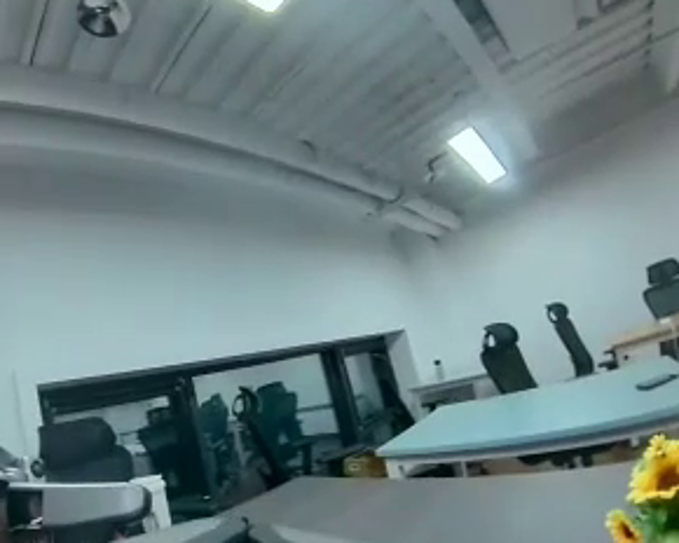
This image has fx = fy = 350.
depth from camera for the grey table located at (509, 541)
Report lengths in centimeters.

51.1

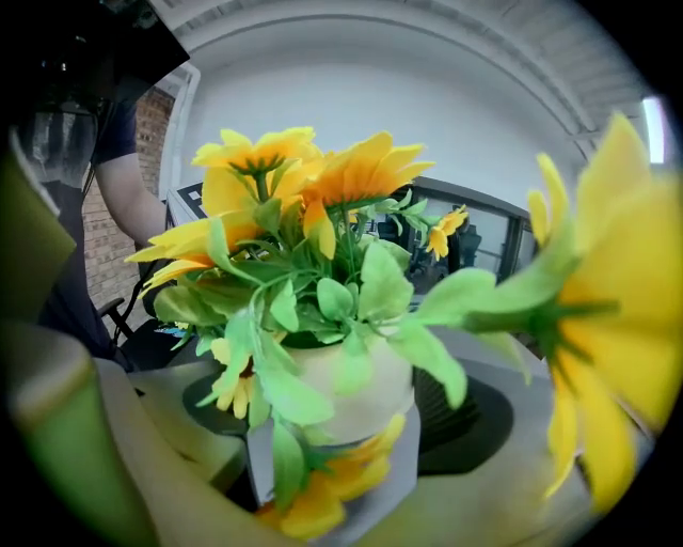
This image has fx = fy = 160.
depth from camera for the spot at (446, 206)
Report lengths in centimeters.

133.0

